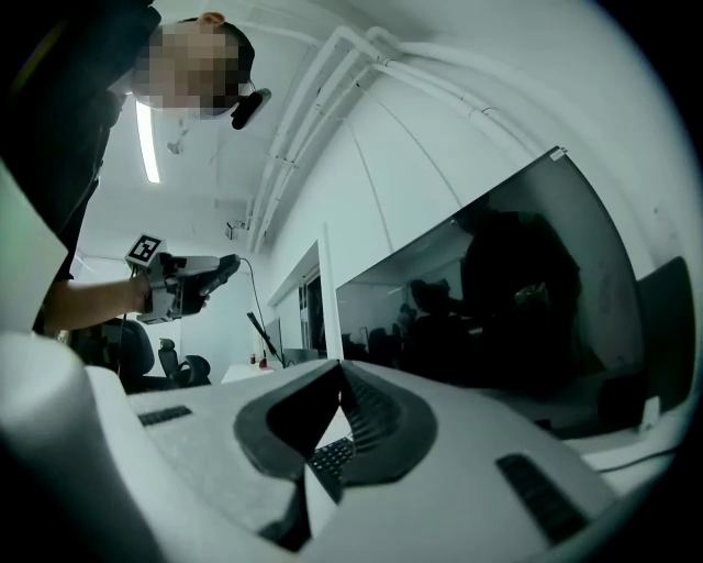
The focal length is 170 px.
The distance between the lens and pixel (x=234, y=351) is two hundred twenty-one centimetres.
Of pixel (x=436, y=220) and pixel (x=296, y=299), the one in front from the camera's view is pixel (x=436, y=220).
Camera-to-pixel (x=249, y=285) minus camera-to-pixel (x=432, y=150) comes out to two hundred seventeen centimetres.
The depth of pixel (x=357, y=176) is ninety centimetres.
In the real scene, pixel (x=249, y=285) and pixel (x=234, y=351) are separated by one hundred thirteen centimetres, point to point.
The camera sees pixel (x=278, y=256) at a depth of two hundred thirty-five centimetres.
